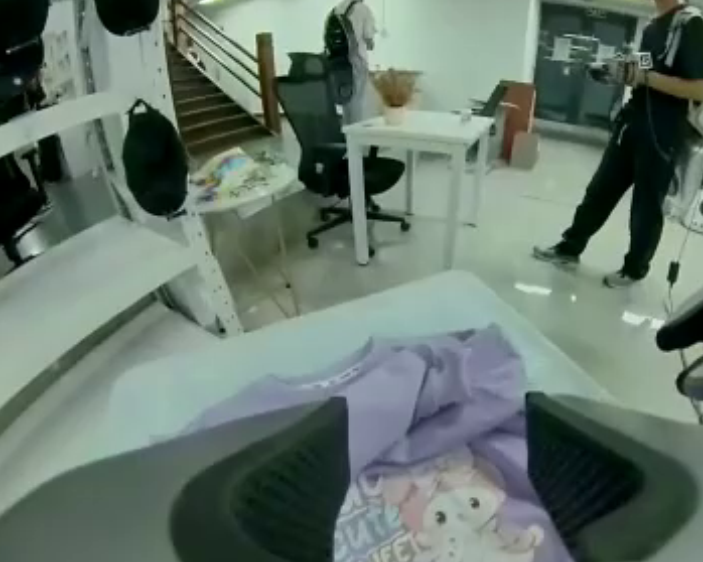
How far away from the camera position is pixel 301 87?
61.64 inches

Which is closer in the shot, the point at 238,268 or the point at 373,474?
the point at 373,474

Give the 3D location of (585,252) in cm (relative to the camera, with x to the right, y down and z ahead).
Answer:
(149.0, -16.4, 157.1)

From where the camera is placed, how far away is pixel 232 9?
3.961m

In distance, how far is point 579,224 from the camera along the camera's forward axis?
4.554 feet

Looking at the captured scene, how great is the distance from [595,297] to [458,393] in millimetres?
1463

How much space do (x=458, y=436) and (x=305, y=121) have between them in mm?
1725

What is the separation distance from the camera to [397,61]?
3365mm

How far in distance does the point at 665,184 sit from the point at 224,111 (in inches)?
174.15

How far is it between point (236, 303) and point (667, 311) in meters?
2.296

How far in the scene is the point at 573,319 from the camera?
117.5 cm

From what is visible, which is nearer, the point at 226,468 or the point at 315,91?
the point at 226,468

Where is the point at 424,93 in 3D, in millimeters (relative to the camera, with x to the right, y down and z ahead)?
(837, -2427, 3413)

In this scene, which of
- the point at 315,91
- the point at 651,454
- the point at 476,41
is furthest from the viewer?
the point at 476,41

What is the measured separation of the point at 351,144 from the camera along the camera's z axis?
4.322 ft

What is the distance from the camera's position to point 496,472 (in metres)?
0.263

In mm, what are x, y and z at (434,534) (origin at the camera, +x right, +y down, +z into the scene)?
(62, 238, 233)

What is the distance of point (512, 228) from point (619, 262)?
775mm

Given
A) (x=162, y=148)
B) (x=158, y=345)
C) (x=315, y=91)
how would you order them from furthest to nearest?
(x=315, y=91)
(x=158, y=345)
(x=162, y=148)

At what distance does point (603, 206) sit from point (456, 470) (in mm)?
1671

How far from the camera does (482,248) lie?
173.7 cm

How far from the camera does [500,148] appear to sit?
316.0 cm

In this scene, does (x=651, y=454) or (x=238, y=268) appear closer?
(x=651, y=454)
